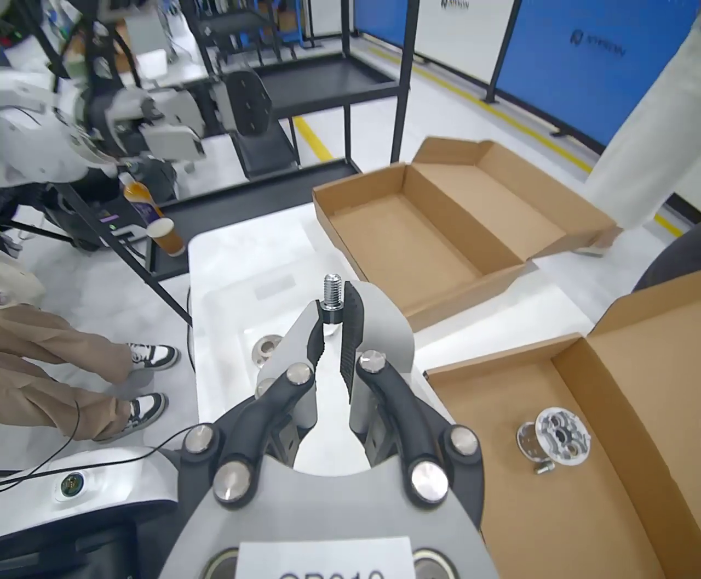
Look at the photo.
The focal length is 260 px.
Comparing the surface at (74, 281) and the surface at (460, 64), the more distant object is the surface at (460, 64).
The image puts the surface at (446, 75) at a depth of 8.7 ft.
Given the surface at (471, 83) and the surface at (121, 317), the farther one from the lens is the surface at (471, 83).
The camera sees the surface at (608, 168) at a depth of 3.1 ft.
Measured from the camera, the surface at (406, 288) is 1.4 ft away.
